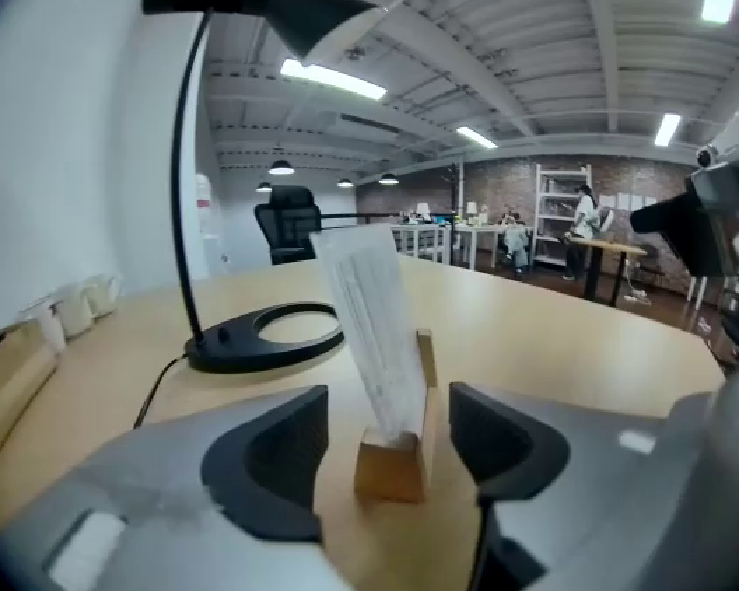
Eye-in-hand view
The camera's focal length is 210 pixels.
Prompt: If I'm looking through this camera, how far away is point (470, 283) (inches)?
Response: Maybe 17.0 inches.

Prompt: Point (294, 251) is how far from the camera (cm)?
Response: The depth is 96.6 centimeters.

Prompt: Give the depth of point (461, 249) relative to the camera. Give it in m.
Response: It's roughly 4.915 meters from the lens.

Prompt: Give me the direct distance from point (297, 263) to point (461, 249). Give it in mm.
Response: Just about 5044 millimeters.

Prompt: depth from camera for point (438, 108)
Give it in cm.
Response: Roughly 290.0 centimeters from the viewpoint.

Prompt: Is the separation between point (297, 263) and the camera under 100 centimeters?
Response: Yes

